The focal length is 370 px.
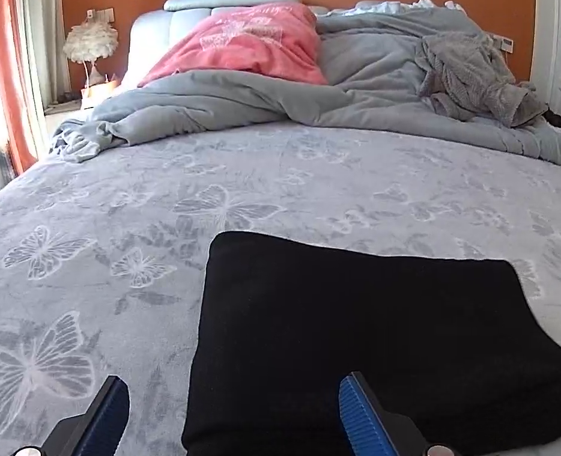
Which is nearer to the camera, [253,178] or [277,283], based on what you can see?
[277,283]

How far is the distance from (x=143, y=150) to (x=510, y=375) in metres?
0.767

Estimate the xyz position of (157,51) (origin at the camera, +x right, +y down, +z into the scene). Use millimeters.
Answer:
(-515, -804, 1469)

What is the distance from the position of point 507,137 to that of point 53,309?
49.74 inches

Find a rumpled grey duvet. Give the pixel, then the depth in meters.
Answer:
[233, 106], 0.917 meters

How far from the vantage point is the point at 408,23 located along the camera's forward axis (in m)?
1.402

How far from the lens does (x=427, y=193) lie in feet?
2.062

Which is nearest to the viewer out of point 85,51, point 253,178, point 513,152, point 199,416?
point 199,416

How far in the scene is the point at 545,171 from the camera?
3.036 feet

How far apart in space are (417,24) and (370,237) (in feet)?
4.623

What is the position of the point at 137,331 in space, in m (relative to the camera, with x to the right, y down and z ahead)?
(-0.126, 0.090, 0.302)

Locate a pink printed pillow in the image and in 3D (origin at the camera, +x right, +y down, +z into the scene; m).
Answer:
(251, 42), at (-0.072, -0.581, 1.062)

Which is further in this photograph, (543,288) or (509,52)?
(509,52)

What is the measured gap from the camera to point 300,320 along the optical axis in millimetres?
257

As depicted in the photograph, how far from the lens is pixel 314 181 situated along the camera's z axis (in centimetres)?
63.6

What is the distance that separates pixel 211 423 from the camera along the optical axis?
0.184 m

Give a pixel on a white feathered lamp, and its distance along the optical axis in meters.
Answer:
[89,42], 1.566 meters

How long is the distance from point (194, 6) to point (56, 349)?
1.690 metres

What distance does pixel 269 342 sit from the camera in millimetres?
235

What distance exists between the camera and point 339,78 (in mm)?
1175
